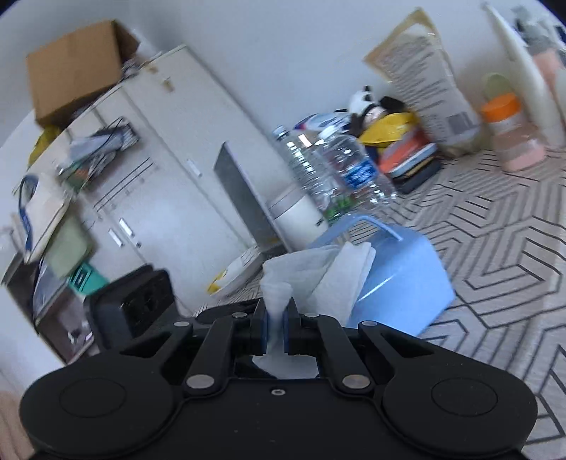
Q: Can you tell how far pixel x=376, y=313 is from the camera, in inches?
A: 5.7in
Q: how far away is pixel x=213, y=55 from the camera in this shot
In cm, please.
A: 87.2cm
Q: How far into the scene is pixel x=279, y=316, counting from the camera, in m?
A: 0.120m
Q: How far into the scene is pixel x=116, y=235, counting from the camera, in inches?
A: 35.8in
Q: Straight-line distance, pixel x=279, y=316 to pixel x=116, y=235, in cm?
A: 102.0cm
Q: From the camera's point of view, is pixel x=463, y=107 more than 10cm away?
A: yes
